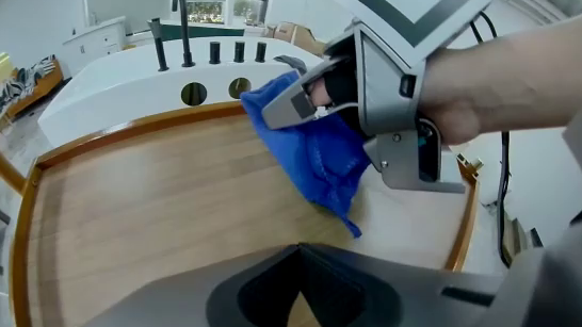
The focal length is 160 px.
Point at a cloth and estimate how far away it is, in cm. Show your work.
Position in the image: (320, 158)
Edge pixels: (288, 176), (343, 121)
Size in pixels = sqrt((343 - 288)^2 + (176 - 121)^2) = 78 px
True size ≈ 7.0 cm
Depth = focal length * true size / size in pixels = 160 * 7.0 / 78 = 14.4 cm
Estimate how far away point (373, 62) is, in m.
0.084
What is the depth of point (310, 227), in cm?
13.0
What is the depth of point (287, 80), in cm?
15.4
